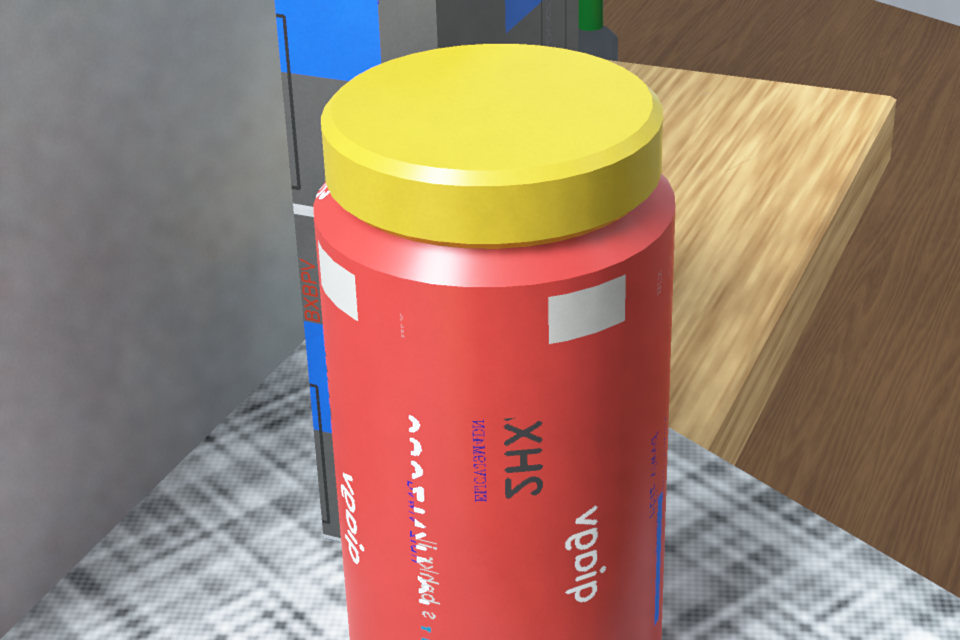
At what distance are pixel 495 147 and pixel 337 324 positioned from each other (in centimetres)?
4.8

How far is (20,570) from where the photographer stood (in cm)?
40.8

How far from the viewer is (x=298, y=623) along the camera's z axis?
0.408 m

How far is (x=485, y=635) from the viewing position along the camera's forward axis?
0.338 meters

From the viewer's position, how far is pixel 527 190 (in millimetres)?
293

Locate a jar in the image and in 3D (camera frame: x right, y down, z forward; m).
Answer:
[498, 344], at (0.003, 0.004, 0.304)

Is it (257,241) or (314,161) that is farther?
(257,241)

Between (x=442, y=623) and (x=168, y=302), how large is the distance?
0.145 meters

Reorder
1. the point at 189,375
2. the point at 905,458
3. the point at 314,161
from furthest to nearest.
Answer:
the point at 905,458 > the point at 189,375 > the point at 314,161

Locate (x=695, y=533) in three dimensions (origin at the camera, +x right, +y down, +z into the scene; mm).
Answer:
(54, 54, 434)

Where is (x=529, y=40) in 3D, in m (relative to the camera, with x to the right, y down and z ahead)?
(0.012, -0.065, 0.403)

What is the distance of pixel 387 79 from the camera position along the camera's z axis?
0.329m

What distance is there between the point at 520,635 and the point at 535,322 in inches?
2.78

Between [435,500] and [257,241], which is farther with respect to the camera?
[257,241]

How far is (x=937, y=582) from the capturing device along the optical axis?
173.7 cm

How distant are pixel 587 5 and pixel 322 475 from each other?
1.438 meters

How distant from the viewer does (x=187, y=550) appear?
1.421 ft

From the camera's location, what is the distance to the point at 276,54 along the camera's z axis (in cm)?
47.5
